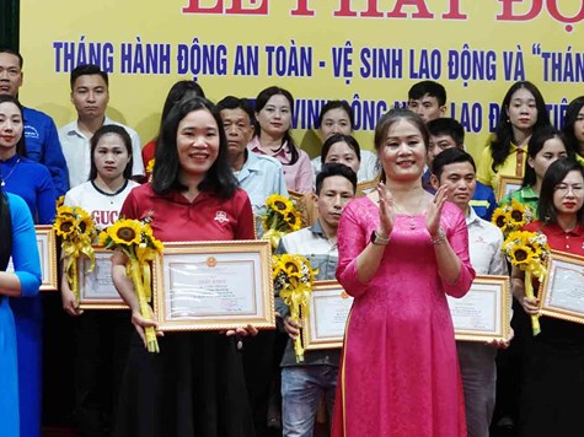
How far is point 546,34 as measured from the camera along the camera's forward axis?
7135mm

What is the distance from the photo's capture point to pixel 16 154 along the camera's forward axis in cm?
554

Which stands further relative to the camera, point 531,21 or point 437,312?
point 531,21

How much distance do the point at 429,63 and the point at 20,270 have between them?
3684 millimetres

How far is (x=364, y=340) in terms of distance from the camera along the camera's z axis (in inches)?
145

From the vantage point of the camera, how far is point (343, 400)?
3719 millimetres

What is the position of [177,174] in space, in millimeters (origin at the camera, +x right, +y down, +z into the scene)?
(-422, -161, 3932)

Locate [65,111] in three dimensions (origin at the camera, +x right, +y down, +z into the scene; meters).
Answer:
(-1.45, -0.69, 6.84)

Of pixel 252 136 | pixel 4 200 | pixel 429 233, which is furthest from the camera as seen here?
pixel 252 136

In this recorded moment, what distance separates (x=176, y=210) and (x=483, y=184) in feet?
9.19

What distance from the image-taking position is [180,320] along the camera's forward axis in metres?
3.91

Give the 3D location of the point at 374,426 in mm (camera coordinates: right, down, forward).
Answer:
(281, 711, 3640)

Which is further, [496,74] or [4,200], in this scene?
[496,74]

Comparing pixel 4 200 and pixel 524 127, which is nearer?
pixel 4 200

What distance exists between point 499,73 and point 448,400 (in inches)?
154

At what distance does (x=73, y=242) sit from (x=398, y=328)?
2.05 m

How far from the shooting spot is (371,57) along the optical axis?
7066mm

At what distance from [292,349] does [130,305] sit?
4.55ft

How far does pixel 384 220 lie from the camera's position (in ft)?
11.3

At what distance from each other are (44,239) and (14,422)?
1199mm

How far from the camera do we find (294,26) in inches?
277

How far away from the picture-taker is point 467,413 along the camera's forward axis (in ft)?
16.6

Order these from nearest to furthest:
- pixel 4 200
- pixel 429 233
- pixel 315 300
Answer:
pixel 429 233 < pixel 4 200 < pixel 315 300
